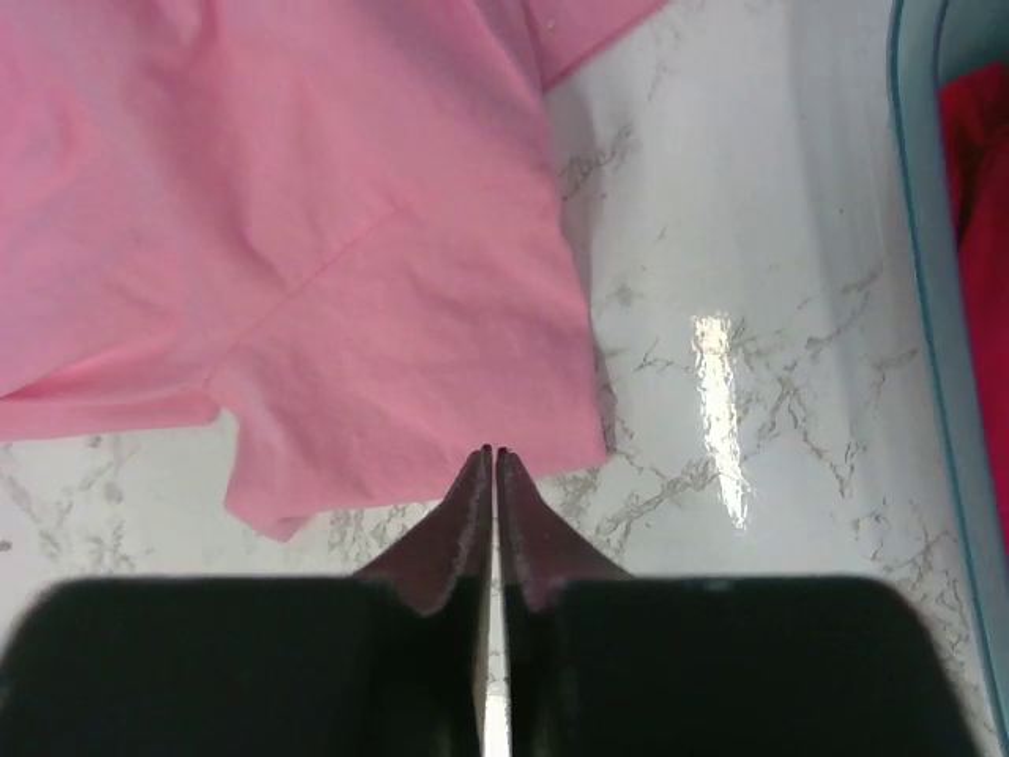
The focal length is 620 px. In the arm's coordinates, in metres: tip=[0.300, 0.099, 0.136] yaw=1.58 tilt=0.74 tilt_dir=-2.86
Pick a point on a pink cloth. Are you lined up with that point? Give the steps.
Pink cloth: at (278, 212)
Where the gripper would land, going straight down: (562, 385)
Offset right in the image ≈ -0.122 m
Offset up in the image ≈ 0.074 m
Image right, in the arm's axes = (cos(yaw), sin(yaw)) = (cos(1.58), sin(1.58)) = (-0.009, 1.000)
Image up, in the arm's axes = (-sin(yaw), cos(yaw)) = (-1.000, -0.009)
Move = offset right × image right + offset up × image up = -0.122 × (-0.009, 1.000) + 0.074 × (-1.000, -0.009) = (-0.073, -0.123) m
Target = tip + move = (0.300, 0.099) + (-0.073, -0.123) = (0.227, -0.024) m
Distance to move = √((-0.073)² + (-0.123)²) = 0.143 m
Lined up (within 0.02 m)? 0.143 ≥ 0.02, so no
